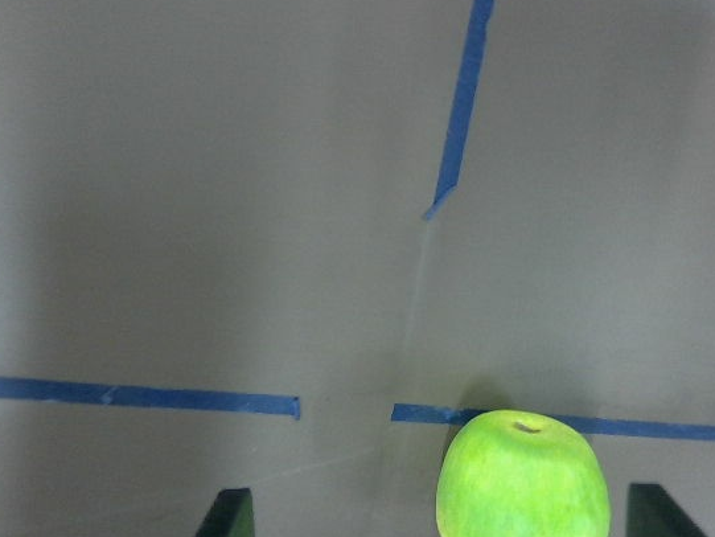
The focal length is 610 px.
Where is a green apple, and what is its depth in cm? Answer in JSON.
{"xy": [524, 507], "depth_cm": 26.9}
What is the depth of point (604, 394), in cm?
34.1
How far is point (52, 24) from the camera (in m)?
0.23
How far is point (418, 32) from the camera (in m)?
0.27
